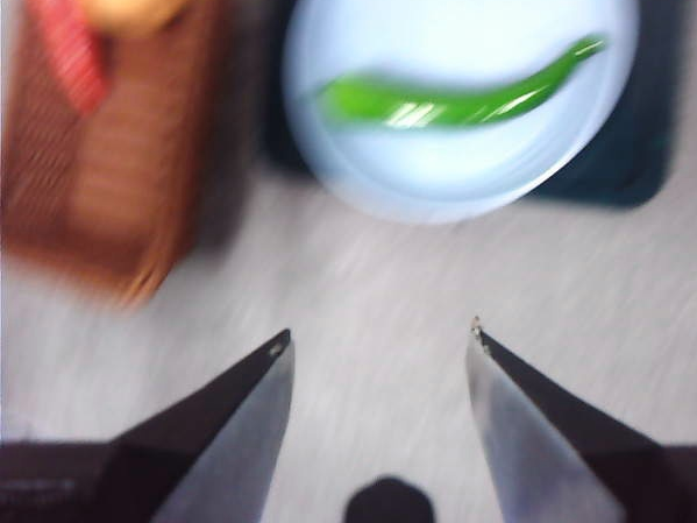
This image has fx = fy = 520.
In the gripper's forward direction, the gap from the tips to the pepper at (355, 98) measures 21cm.
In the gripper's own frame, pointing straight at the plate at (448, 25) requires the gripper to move up.
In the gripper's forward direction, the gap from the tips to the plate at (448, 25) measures 24cm.
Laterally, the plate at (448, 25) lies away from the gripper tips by 4cm right.
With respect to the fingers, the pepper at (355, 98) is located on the left.
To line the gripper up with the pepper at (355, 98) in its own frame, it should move 2cm left and 4cm up.
